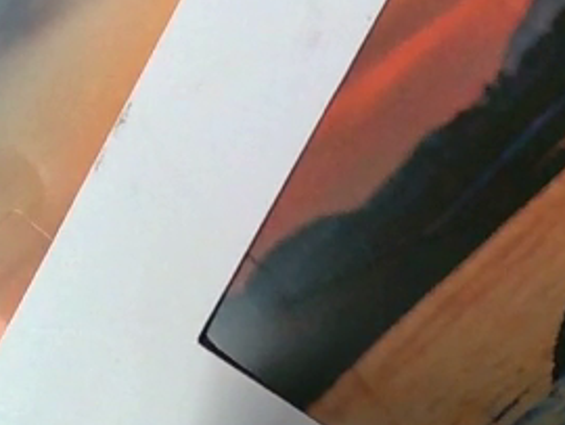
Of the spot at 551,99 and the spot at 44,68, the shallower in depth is the spot at 551,99.
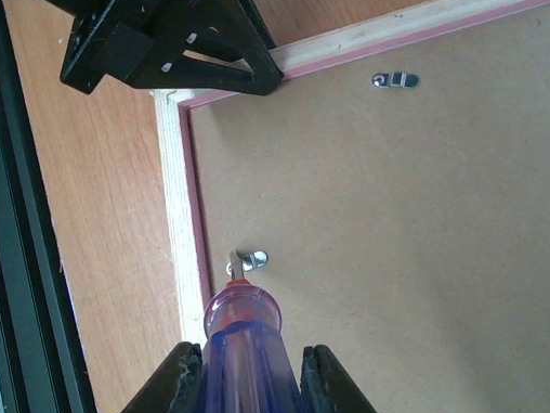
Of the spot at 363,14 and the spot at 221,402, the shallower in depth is the spot at 221,402.
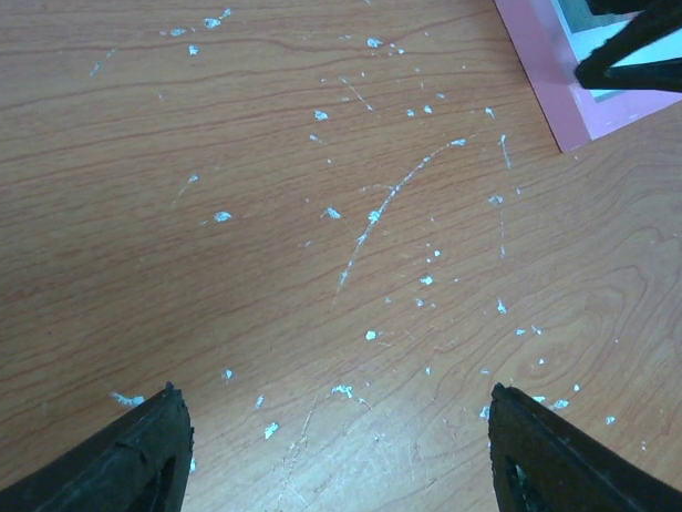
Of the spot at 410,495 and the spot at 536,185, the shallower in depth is the spot at 410,495.
